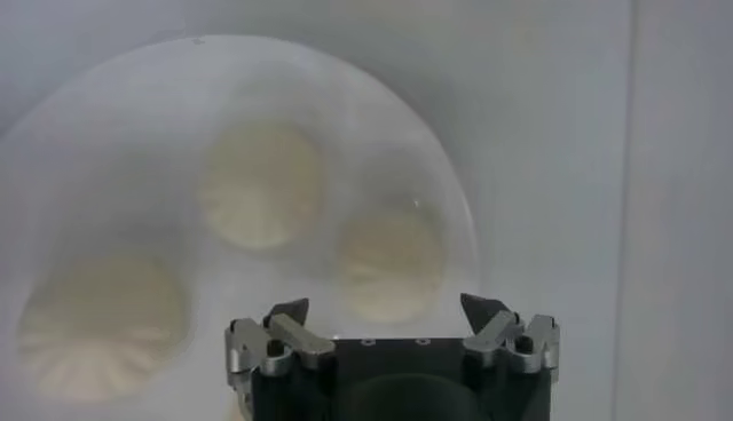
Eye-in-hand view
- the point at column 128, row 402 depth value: 0.232 m
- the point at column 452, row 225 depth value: 0.284 m
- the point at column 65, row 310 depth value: 0.221 m
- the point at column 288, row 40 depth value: 0.264 m
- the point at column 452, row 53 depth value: 0.302 m
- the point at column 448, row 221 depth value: 0.282 m
